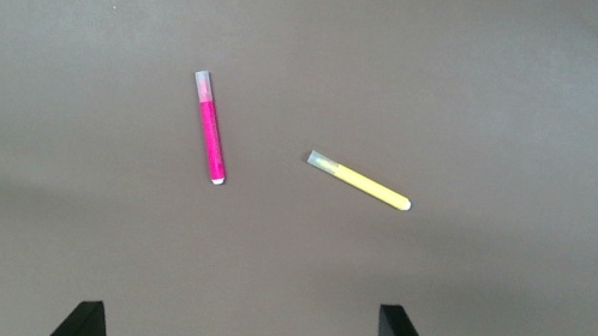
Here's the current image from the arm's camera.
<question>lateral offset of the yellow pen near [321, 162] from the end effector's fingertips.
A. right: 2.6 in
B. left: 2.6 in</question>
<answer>A</answer>
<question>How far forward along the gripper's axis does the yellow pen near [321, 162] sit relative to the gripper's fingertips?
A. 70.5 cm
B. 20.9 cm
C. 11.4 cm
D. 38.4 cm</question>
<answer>D</answer>
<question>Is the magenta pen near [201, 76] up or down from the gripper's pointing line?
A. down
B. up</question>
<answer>B</answer>
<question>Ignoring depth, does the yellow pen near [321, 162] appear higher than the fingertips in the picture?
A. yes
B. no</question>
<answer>A</answer>
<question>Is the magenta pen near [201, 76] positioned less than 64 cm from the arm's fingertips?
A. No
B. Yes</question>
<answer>B</answer>
